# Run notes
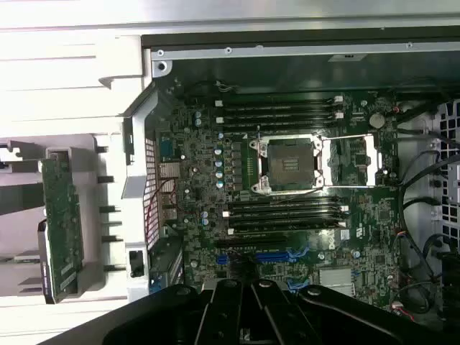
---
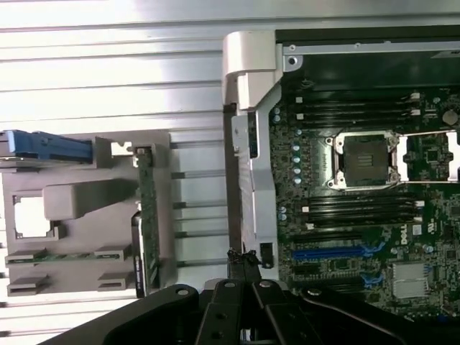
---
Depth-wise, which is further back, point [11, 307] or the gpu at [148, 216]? point [11, 307]
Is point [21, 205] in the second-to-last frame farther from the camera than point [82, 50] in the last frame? nope
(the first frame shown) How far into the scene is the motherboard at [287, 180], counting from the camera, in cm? 35.9
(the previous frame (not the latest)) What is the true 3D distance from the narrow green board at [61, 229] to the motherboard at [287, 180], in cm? 27.0
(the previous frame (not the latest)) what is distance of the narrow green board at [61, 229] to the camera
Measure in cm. 31.2
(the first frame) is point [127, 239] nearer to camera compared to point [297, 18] yep
